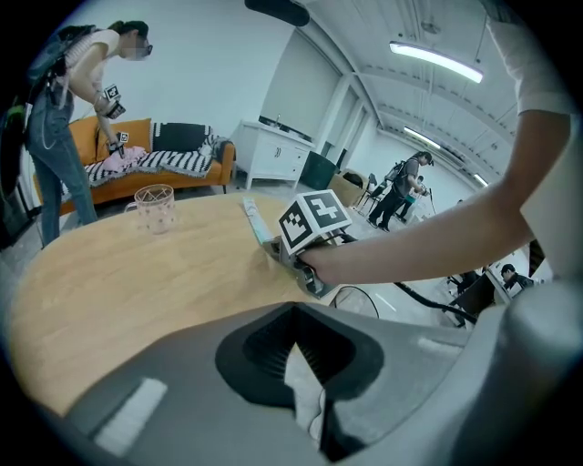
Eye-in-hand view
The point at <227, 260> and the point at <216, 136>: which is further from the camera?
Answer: the point at <216, 136>
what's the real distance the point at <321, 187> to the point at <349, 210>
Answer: 76.6 centimetres
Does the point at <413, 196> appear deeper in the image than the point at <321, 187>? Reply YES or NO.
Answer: YES
